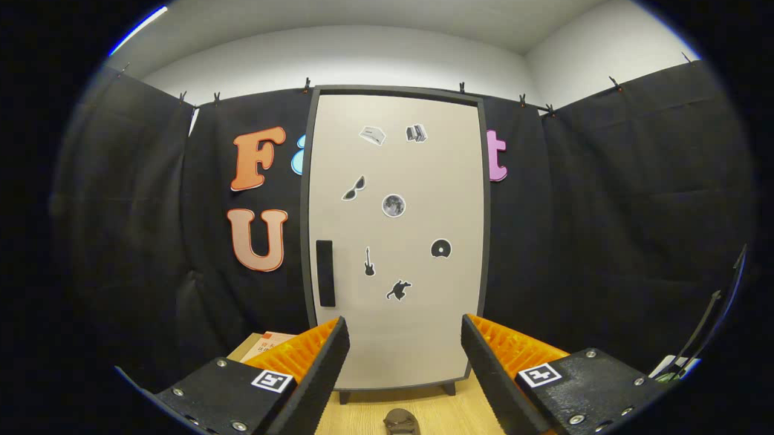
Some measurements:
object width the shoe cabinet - 0.371 m
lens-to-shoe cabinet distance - 0.456 m
